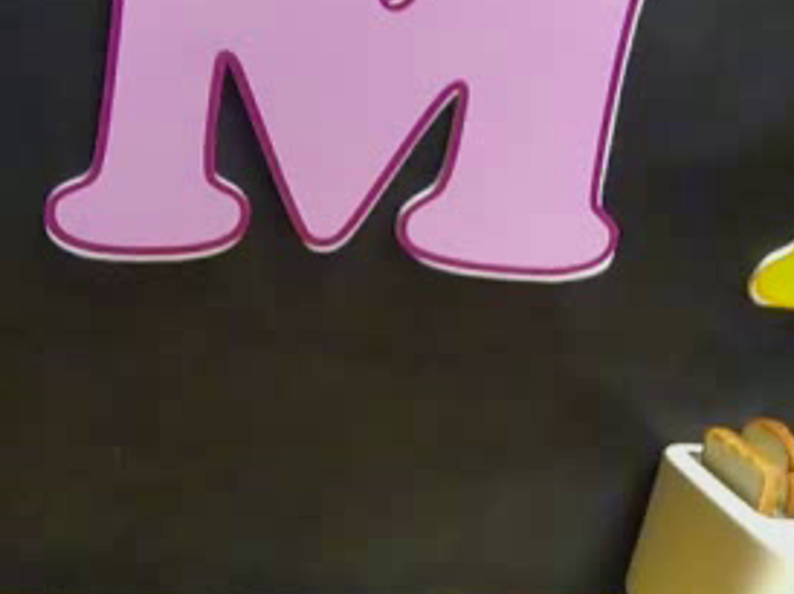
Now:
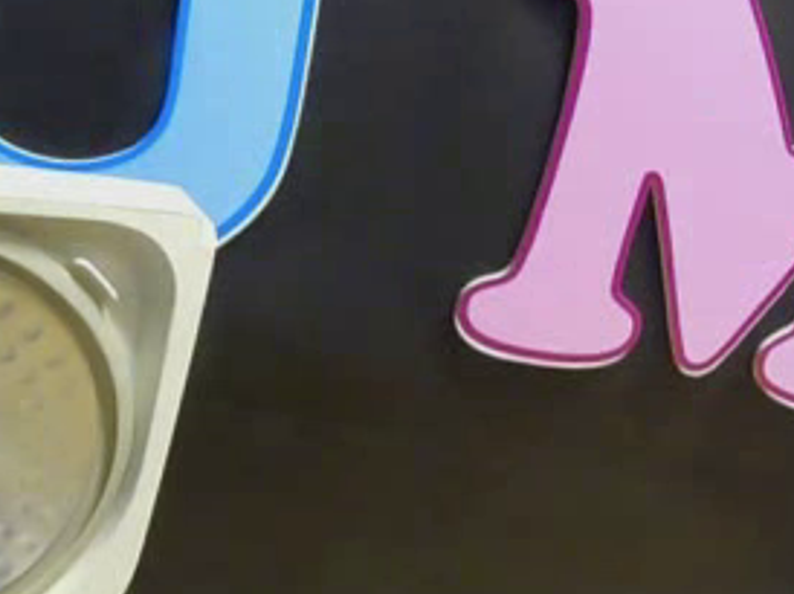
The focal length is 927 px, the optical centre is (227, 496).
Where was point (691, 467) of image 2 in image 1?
[365, 348]
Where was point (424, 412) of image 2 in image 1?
[49, 322]
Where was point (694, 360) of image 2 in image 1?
[320, 235]
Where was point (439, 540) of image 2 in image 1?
[105, 450]
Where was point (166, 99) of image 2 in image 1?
out of view
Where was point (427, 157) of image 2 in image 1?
out of view
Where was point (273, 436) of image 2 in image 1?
out of view
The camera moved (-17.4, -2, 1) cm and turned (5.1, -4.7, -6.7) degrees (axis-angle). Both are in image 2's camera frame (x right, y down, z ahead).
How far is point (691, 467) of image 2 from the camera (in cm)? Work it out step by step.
In image 1: (365, 348)
Lens distortion: too large to triangulate
Depth by eye ≈ 57.5 cm
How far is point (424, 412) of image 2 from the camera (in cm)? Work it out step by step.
In image 1: (49, 322)
Lens distortion: too large to triangulate
Depth by eye ≈ 55.7 cm
